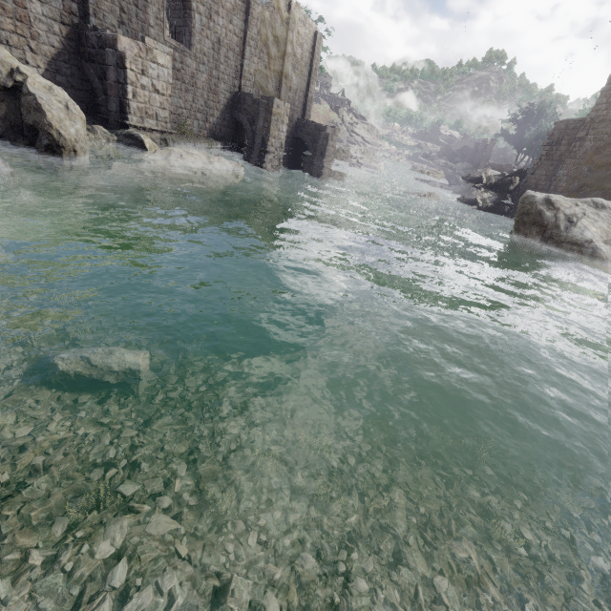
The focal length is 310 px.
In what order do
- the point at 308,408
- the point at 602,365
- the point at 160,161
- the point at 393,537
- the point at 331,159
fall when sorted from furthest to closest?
the point at 331,159, the point at 160,161, the point at 602,365, the point at 308,408, the point at 393,537

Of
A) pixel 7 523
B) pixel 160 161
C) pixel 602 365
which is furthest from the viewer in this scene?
pixel 160 161

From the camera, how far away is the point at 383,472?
12.4 feet

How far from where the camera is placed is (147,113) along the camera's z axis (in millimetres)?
12812

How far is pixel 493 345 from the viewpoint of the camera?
7387 mm

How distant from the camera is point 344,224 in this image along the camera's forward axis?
14.3 m

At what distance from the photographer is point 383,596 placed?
2.67m

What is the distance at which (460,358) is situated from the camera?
6621 millimetres

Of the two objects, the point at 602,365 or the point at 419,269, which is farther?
the point at 419,269

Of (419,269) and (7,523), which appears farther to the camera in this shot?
(419,269)

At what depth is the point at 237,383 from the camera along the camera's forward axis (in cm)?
449

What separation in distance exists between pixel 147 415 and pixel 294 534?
6.96ft

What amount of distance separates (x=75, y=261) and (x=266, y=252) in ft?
15.0

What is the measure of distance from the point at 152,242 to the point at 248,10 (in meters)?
20.1

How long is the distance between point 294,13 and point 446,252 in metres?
22.6

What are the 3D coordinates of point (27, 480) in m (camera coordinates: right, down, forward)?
(-2.55, 1.61, 2.80)

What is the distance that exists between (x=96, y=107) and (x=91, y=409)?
15.6 m

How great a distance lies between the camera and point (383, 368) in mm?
5707

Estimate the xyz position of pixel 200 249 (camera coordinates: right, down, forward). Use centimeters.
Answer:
(-269, -144, 785)

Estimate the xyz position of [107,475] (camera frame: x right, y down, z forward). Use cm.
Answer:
(-192, 165, 296)

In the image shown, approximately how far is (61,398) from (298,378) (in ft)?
9.99

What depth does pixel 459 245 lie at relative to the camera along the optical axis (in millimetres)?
12203

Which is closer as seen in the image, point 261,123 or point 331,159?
point 261,123
